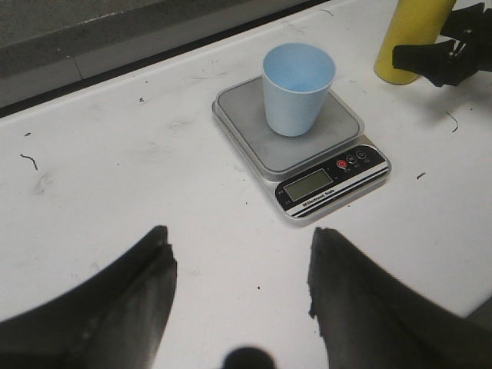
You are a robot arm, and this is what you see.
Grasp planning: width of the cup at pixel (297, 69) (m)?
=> approximately 0.065 meters
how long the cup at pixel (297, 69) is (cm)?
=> approximately 10.0 centimeters
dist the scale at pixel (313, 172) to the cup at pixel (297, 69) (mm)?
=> approximately 117 millimeters
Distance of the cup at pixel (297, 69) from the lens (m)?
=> approximately 0.420 meters
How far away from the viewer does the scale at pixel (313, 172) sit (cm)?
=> approximately 42.8 centimeters
